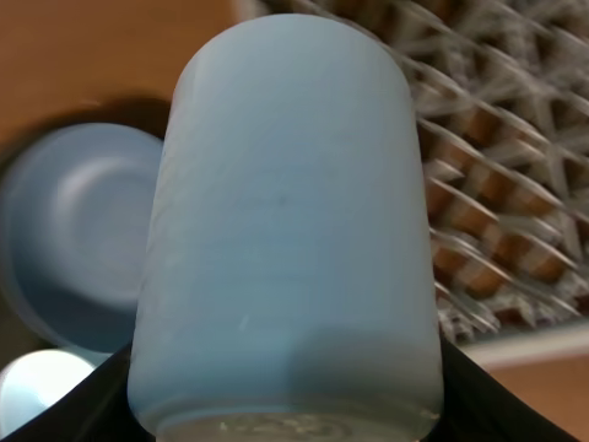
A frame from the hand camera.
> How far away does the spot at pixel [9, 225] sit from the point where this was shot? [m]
0.356 m
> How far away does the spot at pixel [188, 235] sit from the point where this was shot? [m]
0.076 m
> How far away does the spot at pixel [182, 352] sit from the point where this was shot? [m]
0.065 m
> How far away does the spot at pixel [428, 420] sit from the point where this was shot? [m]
0.072 m
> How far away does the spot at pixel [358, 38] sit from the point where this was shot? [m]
0.092 m
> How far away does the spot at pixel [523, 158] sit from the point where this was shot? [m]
0.334 m
